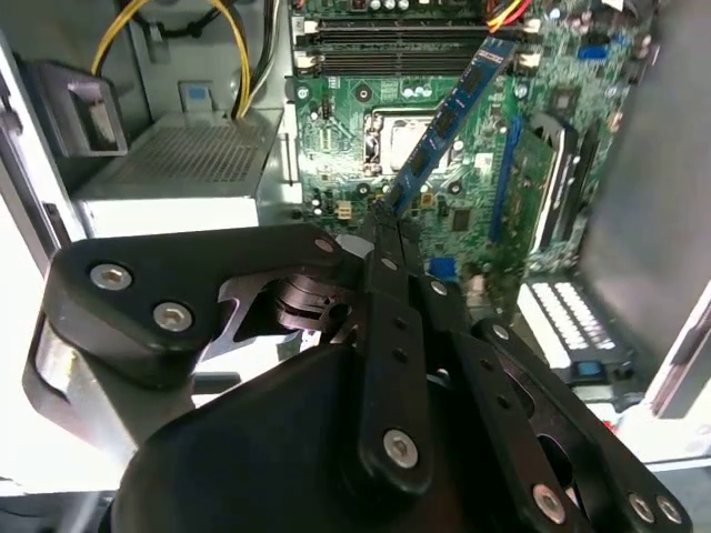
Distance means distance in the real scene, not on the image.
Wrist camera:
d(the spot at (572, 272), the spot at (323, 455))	398 mm.
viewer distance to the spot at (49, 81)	170 mm.
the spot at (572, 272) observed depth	404 mm.
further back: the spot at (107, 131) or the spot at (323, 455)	The spot at (107, 131).
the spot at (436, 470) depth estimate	71 mm.
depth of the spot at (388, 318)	92 mm.
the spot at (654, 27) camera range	288 mm.
